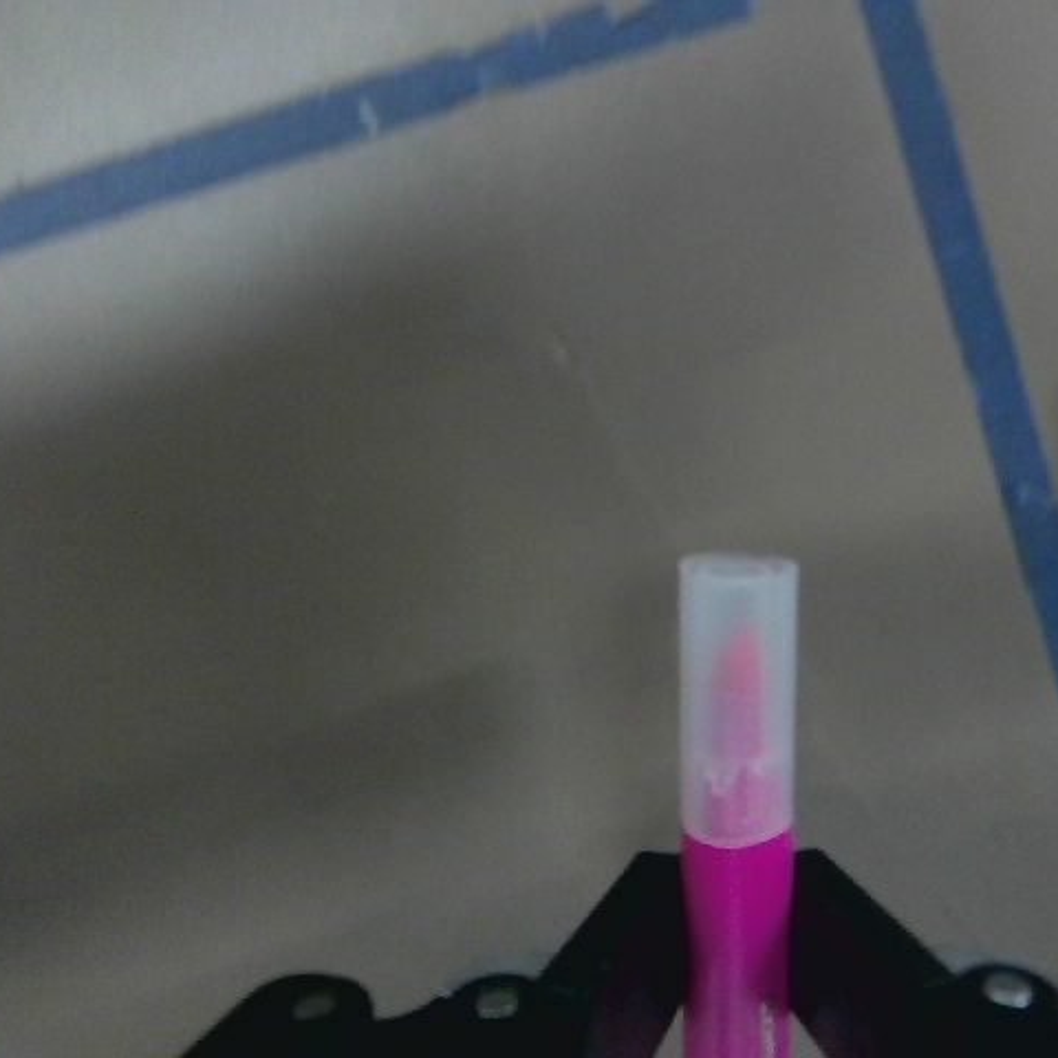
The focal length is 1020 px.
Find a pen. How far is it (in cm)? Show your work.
Position in the image: (737, 596)
Edge pixels: (681, 805), (792, 806)
Size in the image = √((792 − 681)² + (806 − 805)²) = 111 px
Physical size ≈ 1.4 cm
Depth = focal length × physical size / size in the image = 1020 × 1.4 / 111 = 12.9 cm
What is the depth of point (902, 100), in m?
0.181
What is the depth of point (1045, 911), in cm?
21.1
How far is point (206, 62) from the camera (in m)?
0.174
